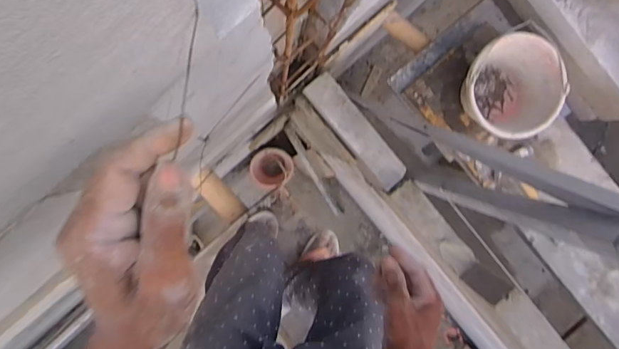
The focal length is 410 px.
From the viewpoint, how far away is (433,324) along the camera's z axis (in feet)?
1.538

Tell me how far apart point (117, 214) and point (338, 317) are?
1.766ft

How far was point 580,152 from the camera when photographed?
1.212 meters

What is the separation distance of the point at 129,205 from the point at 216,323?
1.420 feet

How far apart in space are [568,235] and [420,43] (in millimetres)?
901

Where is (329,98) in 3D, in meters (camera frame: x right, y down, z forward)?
(0.053, -0.199, 1.086)

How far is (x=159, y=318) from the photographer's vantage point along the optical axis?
22.1cm

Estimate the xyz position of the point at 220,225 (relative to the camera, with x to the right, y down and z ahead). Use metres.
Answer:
(-0.270, 0.155, 1.261)

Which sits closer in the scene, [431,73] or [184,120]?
[184,120]

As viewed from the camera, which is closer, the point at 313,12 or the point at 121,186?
the point at 121,186

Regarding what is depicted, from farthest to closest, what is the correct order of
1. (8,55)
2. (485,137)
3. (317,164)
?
(317,164), (485,137), (8,55)

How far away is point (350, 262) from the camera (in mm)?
788

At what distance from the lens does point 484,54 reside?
3.310 ft

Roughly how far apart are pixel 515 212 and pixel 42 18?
0.648 meters

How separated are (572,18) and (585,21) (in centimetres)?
4.1

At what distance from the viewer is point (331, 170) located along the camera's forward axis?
2.946 meters

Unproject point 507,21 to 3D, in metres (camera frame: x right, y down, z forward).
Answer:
(0.589, -0.454, 1.223)

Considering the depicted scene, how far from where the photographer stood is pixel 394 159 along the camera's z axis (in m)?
1.119

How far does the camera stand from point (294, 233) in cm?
122.3

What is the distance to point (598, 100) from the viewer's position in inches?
45.18

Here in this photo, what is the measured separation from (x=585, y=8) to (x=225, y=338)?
1108 mm

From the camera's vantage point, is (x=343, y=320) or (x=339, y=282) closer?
(x=343, y=320)

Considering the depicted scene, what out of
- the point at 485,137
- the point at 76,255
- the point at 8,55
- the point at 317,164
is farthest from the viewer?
the point at 317,164
